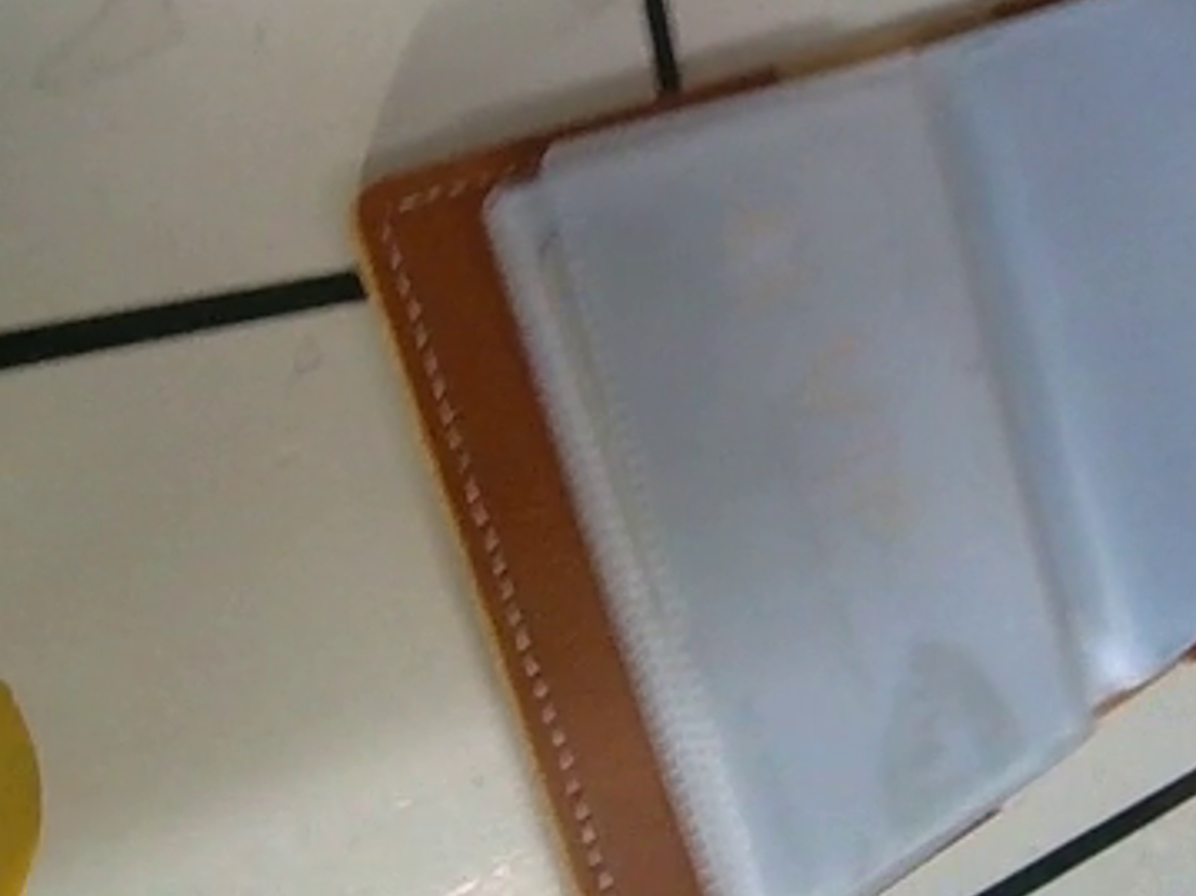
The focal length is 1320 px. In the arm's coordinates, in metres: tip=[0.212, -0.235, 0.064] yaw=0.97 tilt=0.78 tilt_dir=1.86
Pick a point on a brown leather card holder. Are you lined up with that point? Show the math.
Brown leather card holder: at (494, 564)
Where the gripper would land if lowered vertically: (393, 638)
Gap right in the picture ≈ 0.010 m
Gap up in the picture ≈ 0.008 m
Picture right, in the arm's axes = (cos(yaw), sin(yaw)) = (cos(0.97), sin(0.97)) = (0.565, 0.825)
Picture up, in the arm's axes = (-sin(yaw), cos(yaw)) = (-0.825, 0.565)
Move = gap right × picture right + gap up × picture up = 0.010 × (0.565, 0.825) + 0.008 × (-0.825, 0.565) = (-0.001, 0.013) m
Target = tip + move = (0.212, -0.235) + (-0.001, 0.013) = (0.211, -0.222) m
Length of the move = √((-0.001)² + 0.013²) = 0.013 m
Lined up (within 0.02 m)? 0.013 < 0.02, so yes
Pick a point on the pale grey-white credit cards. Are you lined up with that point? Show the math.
Pale grey-white credit cards: at (817, 497)
Where the gripper would land if lowered vertically: (393, 638)
Gap right in the picture ≈ 0.052 m
Gap up in the picture ≈ 0.015 m
Picture right, in the arm's axes = (cos(yaw), sin(yaw)) = (cos(0.97), sin(0.97)) = (0.565, 0.825)
Picture up, in the arm's axes = (-sin(yaw), cos(yaw)) = (-0.825, 0.565)
Move = gap right × picture right + gap up × picture up = 0.052 × (0.565, 0.825) + 0.015 × (-0.825, 0.565) = (0.017, 0.051) m
Target = tip + move = (0.212, -0.235) + (0.017, 0.051) = (0.229, -0.184) m
Length of the move = √(0.017² + 0.051²) = 0.054 m
Lined up (within 0.02 m)? 0.054 ≥ 0.02, so no
